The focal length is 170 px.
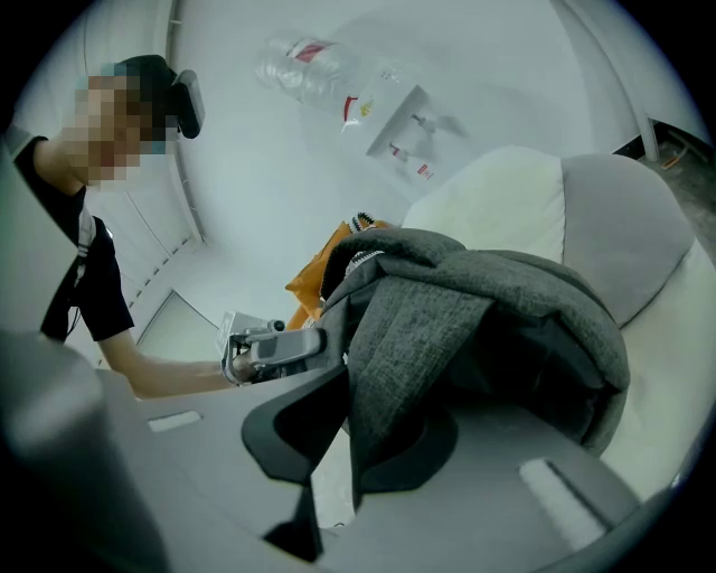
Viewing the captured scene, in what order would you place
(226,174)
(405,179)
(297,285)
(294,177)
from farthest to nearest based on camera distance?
(226,174) > (294,177) > (297,285) > (405,179)

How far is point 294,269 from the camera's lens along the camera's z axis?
1805mm

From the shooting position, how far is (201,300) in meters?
2.049

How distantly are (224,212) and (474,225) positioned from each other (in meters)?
2.246

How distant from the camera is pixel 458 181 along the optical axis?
317 millimetres

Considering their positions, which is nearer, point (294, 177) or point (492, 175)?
point (492, 175)

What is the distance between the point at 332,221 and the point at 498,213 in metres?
0.993

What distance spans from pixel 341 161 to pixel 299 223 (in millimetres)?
634

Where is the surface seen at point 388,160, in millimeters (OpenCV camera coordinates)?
(92, -367, 436)

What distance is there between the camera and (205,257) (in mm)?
2230

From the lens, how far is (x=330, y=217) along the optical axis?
3.579 ft

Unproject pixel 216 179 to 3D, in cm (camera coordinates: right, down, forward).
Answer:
(-135.9, -99.5, 118.1)

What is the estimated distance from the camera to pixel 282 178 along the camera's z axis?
97.2cm

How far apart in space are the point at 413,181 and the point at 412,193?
3.5 cm

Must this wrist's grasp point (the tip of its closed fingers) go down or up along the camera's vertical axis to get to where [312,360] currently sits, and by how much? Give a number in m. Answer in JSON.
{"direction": "down", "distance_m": 0.030}

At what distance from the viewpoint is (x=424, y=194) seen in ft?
1.572

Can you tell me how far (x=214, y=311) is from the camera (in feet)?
6.900

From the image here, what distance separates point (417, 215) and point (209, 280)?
3.081m

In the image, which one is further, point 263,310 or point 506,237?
point 263,310

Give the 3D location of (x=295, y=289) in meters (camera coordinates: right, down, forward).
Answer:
(-0.254, 0.025, 0.665)

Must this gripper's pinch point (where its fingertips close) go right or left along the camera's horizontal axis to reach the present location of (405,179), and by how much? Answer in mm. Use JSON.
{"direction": "right", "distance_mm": 155}

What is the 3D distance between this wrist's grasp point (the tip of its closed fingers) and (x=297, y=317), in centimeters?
211.3

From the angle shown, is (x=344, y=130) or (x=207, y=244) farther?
(x=207, y=244)

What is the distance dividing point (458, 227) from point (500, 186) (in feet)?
0.430

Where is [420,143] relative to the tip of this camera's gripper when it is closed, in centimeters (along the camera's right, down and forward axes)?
(17.8, -43.8, 26.5)

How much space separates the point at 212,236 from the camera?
218.1 cm

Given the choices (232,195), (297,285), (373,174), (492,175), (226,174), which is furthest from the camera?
(232,195)
